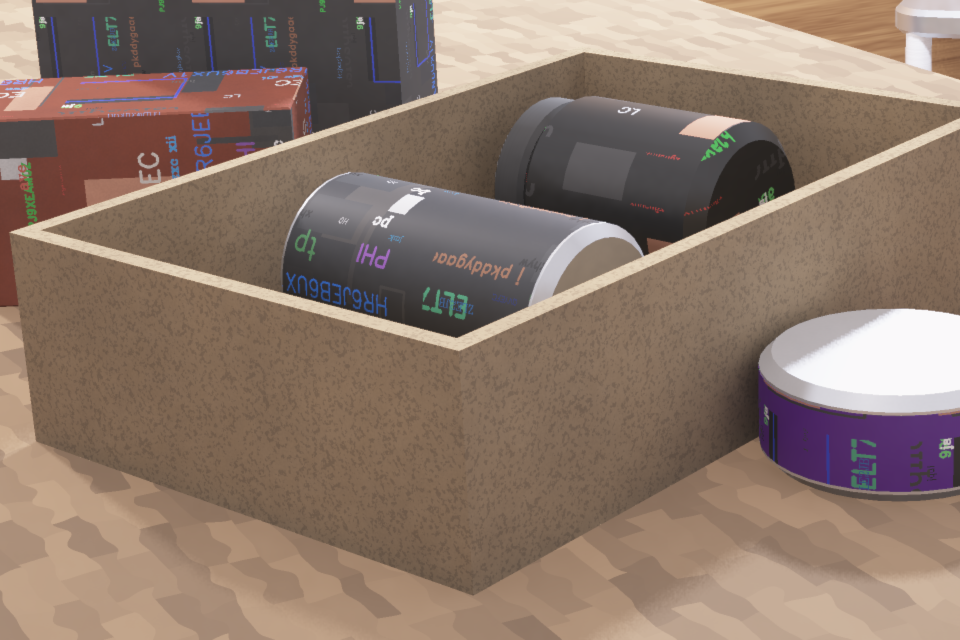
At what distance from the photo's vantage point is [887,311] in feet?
2.510

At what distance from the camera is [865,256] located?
790 mm

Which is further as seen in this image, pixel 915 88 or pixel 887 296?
pixel 915 88

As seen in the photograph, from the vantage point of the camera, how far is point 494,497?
66.1 cm

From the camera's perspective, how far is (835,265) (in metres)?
0.777

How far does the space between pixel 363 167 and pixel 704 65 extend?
0.152 m

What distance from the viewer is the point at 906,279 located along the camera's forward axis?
0.814 metres

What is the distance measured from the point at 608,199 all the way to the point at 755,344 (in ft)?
0.428

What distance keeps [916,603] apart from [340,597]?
6.42 inches

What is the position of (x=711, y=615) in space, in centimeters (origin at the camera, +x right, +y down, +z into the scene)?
(6.4, 8.2, 64.3)

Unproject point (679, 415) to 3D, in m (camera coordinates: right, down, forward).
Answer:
(0.062, 0.030, 0.724)

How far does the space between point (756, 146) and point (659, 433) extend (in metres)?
0.176

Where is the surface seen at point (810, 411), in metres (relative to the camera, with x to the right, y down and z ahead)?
(0.101, 0.028, 0.706)

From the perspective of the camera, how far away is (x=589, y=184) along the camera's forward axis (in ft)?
2.844

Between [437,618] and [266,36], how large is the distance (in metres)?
0.398

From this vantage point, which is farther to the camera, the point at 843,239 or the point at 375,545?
the point at 843,239

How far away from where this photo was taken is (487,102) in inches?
36.32

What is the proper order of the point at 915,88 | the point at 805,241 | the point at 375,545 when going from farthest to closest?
the point at 915,88 → the point at 805,241 → the point at 375,545

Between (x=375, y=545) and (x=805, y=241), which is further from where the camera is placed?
(x=805, y=241)

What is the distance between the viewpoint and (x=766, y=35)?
1.300 m

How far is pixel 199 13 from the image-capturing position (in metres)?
0.987

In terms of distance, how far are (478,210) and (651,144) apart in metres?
0.103

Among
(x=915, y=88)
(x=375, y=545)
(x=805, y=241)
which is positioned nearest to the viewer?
(x=375, y=545)
